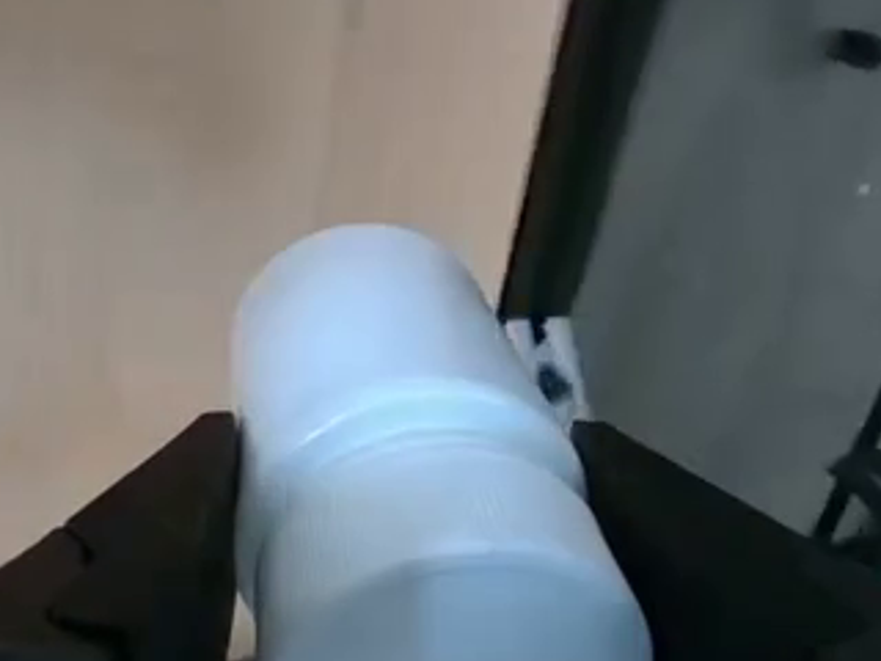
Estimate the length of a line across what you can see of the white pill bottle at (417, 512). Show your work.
True size ≈ 3.5 cm
Edge pixels: (237, 516), (590, 510)
Size in pixels = √((590 - 237)² + (516 - 510)²) = 353 px
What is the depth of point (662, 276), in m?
1.070
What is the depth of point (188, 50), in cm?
17.9
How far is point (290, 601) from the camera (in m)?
0.078
